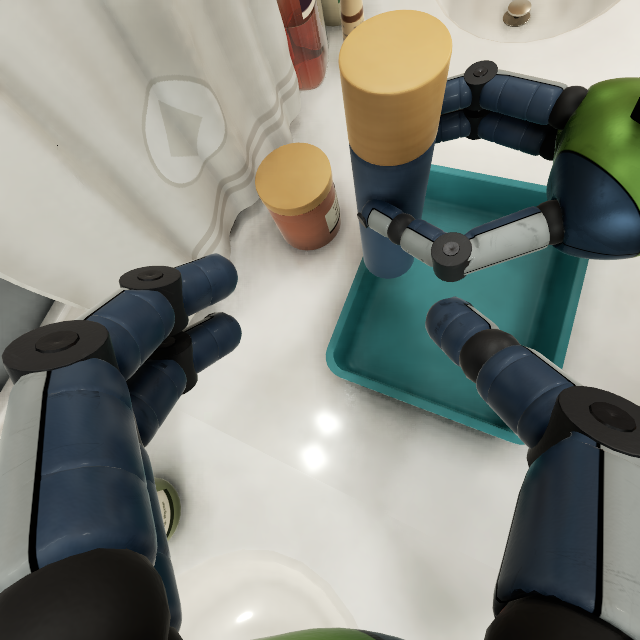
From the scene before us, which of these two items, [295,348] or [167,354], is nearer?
[167,354]

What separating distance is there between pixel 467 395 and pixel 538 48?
0.462 m

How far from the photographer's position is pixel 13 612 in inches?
1.30

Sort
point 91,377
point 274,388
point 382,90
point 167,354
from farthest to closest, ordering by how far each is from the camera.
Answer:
point 274,388
point 382,90
point 167,354
point 91,377

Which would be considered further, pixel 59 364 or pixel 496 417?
pixel 496 417

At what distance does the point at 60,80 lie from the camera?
0.673 feet

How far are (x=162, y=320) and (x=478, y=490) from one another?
13.45 inches

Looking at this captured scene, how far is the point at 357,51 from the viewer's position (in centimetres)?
14.9

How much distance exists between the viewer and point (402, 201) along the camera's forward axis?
20.9 centimetres

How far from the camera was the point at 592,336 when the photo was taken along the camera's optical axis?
1.132 feet

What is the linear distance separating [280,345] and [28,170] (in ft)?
0.863

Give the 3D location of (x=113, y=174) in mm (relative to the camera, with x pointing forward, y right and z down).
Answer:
(260, -154, -109)

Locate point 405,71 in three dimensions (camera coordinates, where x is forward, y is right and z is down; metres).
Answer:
(0.142, 0.035, -0.101)

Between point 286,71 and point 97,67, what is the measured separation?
24.3 centimetres

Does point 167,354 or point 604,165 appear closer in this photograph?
point 167,354

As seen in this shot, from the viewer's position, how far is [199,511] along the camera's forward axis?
368 mm

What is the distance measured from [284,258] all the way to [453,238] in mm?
278

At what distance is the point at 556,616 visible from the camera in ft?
0.147

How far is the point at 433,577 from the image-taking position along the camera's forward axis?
0.314m

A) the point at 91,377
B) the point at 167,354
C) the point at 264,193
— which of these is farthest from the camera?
the point at 264,193

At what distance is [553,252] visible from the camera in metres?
0.369

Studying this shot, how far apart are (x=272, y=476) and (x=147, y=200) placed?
29.0cm

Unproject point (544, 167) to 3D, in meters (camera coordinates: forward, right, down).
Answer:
(0.404, 0.260, -0.177)
